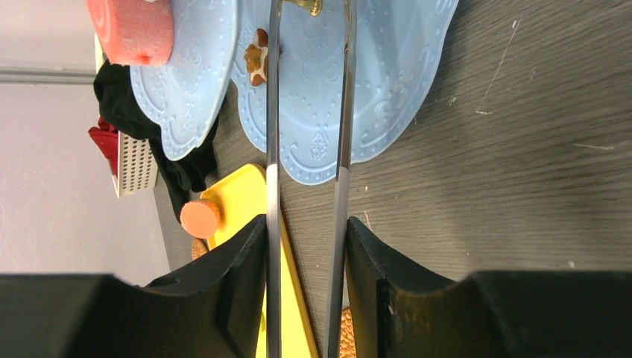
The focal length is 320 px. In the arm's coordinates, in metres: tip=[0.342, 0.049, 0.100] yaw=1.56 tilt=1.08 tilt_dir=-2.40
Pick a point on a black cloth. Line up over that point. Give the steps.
Black cloth: pixel (119, 95)
Going straight down, the gripper lands at: (415, 196)
Offset right in the image ~ -0.420 m
Offset up in the image ~ 0.088 m
Image right, in the arm's axes = (cos(yaw), sin(yaw)) = (cos(1.56), sin(1.56)) = (0.011, 1.000)
Image up, in the arm's axes = (-sin(yaw), cos(yaw)) = (-1.000, 0.011)
Move = offset right * image right + offset up * image up = -0.420 * (0.011, 1.000) + 0.088 * (-1.000, 0.011) = (-0.093, -0.419) m
Target = tip + move = (0.342, 0.049) + (-0.093, -0.419) = (0.249, -0.370) m
Distance to move = sqrt((-0.093)**2 + (-0.419)**2) = 0.429 m
Lined up to begin with (within 0.02 m)? 0.429 >= 0.02, so no
